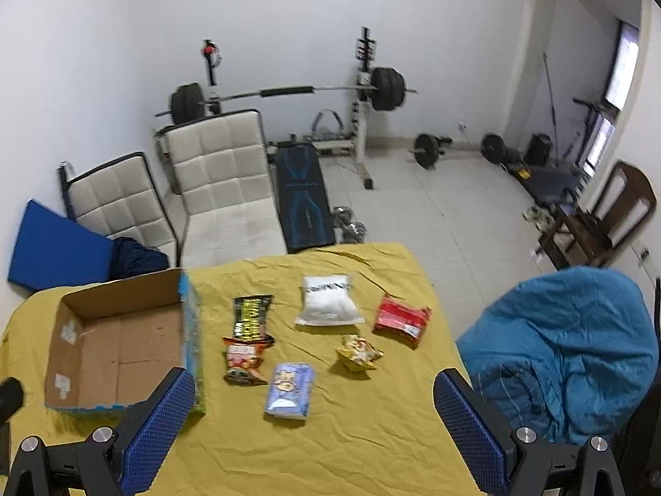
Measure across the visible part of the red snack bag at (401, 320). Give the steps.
Physical span ≈ 9.9 cm
Opposite edges: (377, 312), (425, 328)
Apparent span = √((425 - 377)² + (328 - 312)²) = 51 px
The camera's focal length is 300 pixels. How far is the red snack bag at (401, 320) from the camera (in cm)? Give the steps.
Depth = focal length · physical span / apparent span = 300 · 9.9 / 51 = 58.2 cm
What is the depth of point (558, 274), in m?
0.70
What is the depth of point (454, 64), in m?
1.69
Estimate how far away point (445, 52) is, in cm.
160.5
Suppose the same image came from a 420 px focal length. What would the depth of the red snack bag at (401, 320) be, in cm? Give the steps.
Depth = focal length · physical span / apparent span = 420 · 9.9 / 51 = 81.5 cm
